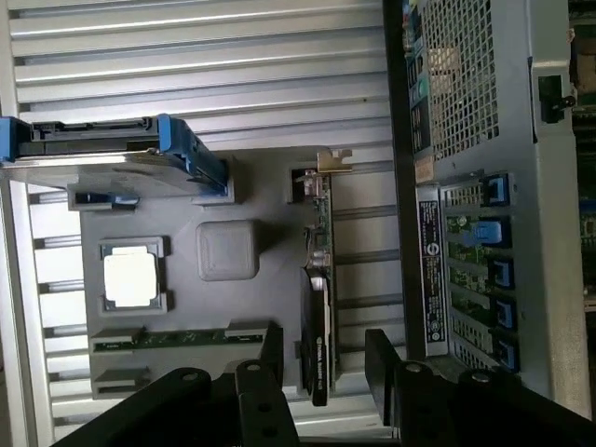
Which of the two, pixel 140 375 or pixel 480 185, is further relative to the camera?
pixel 140 375

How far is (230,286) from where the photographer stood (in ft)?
1.029

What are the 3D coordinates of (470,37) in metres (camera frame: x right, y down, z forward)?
(0.094, -0.103, 0.197)

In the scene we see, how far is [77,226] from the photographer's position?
31.8 centimetres

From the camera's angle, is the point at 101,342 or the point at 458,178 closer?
the point at 458,178

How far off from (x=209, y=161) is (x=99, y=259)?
0.483ft

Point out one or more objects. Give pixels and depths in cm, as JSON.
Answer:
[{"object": "processor", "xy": [131, 277], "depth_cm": 29.8}, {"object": "silver end bracket", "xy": [333, 161], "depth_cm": 19.6}, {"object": "memory stick", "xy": [177, 336], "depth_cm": 30.2}, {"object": "tray", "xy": [270, 201], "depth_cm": 31.6}, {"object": "gpu", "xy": [321, 278], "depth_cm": 24.4}]

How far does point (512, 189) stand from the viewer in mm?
169

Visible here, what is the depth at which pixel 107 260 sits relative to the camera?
298 mm

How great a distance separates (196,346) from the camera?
0.286 m

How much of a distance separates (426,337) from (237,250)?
20.6 centimetres

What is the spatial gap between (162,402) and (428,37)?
27.0cm

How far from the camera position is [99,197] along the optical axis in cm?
28.7

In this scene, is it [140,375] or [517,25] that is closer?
[517,25]

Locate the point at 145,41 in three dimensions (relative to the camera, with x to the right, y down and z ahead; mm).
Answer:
(-133, -163, 317)

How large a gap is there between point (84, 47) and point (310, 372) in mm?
331

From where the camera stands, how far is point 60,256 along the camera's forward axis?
32.0cm

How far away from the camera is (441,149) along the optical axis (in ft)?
0.811
